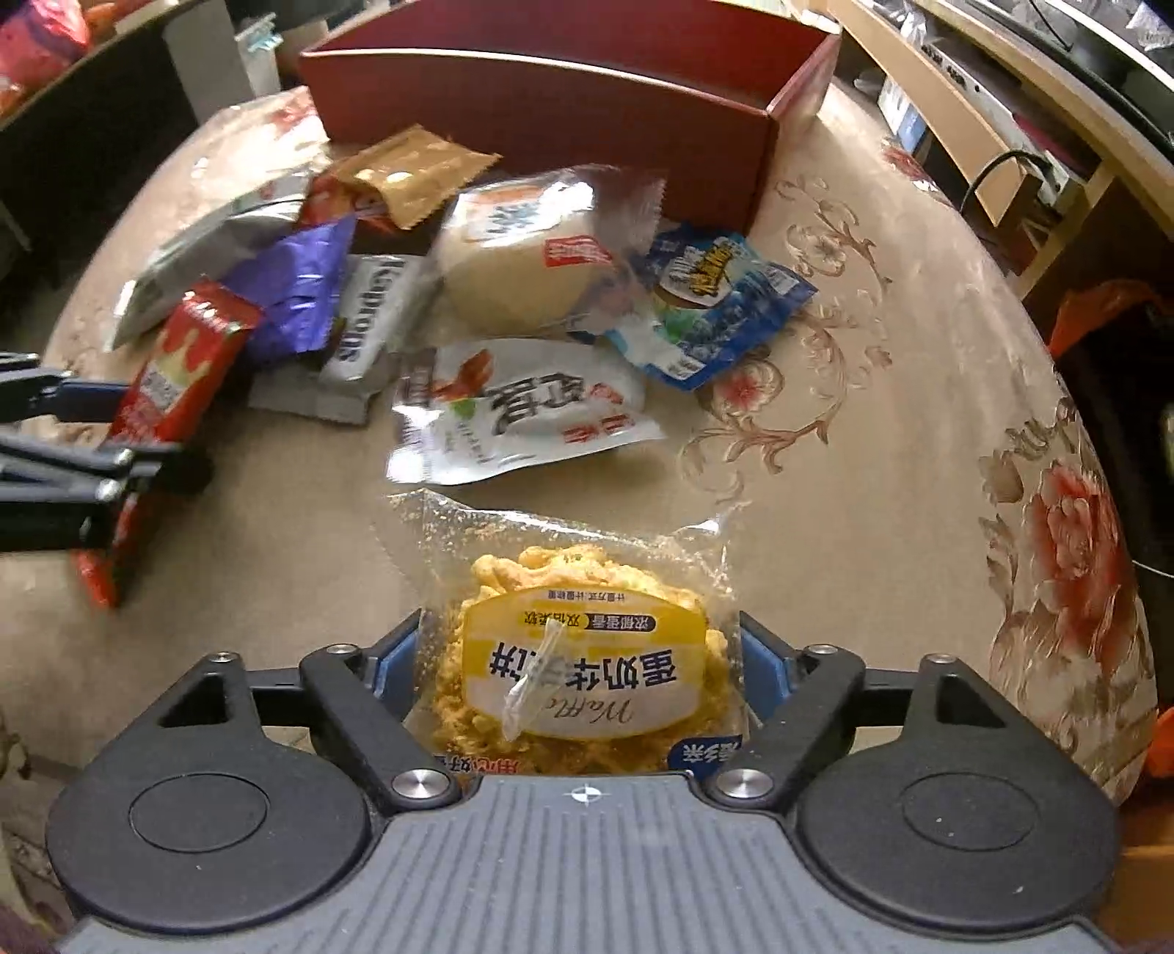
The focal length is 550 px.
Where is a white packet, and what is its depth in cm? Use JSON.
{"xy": [483, 409], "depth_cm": 17.9}
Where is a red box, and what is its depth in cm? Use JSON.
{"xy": [532, 67], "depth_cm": 18.1}
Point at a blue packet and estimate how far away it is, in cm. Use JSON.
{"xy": [719, 299], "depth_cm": 20.2}
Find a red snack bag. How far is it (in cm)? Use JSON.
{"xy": [202, 339], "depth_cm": 15.9}
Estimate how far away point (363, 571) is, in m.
0.167
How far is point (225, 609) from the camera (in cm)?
16.2
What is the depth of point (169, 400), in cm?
15.7
